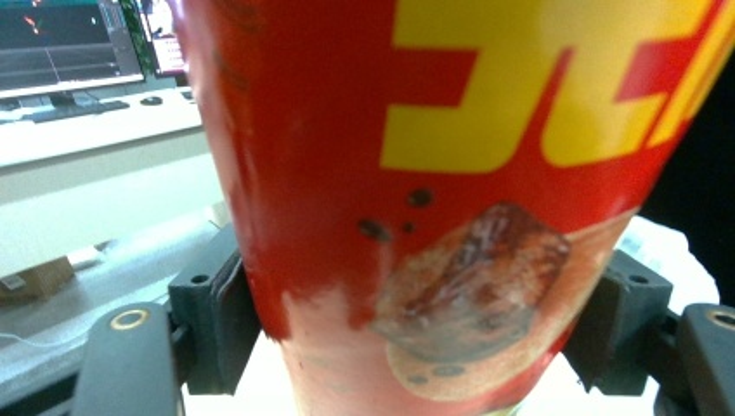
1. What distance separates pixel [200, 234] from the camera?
The depth is 2.017 m.
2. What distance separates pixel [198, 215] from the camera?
The depth is 2.197 m.
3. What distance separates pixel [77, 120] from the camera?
The depth is 1.386 m.
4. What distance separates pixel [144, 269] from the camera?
The depth is 1.763 m.
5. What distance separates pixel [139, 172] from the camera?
The depth is 1.385 m.
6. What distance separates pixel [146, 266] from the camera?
The depth is 1.781 m.
